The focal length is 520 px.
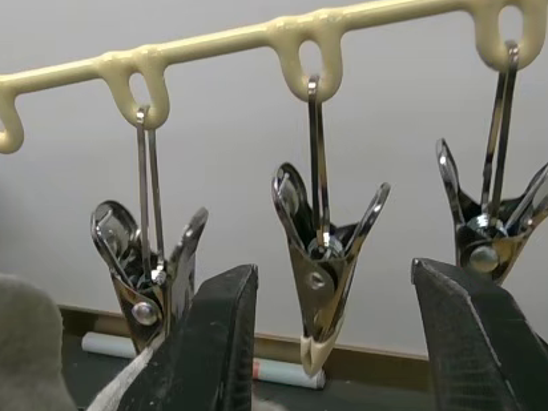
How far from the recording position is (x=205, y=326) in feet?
0.248

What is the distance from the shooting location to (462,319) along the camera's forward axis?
79 millimetres

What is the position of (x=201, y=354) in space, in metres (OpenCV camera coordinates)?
(-0.010, 0.020, 0.070)

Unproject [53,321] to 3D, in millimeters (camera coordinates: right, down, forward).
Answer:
(-85, 45, 203)

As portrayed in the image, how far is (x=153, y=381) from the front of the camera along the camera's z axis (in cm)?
6.8

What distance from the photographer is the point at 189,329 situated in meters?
0.075

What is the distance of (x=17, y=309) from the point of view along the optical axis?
0.616 feet

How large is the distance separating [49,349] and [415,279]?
0.152m

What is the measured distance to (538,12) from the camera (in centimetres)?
15.6

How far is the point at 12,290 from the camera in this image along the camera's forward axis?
0.186 meters

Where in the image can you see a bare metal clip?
(323, 260)

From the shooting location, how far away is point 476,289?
8.1 cm
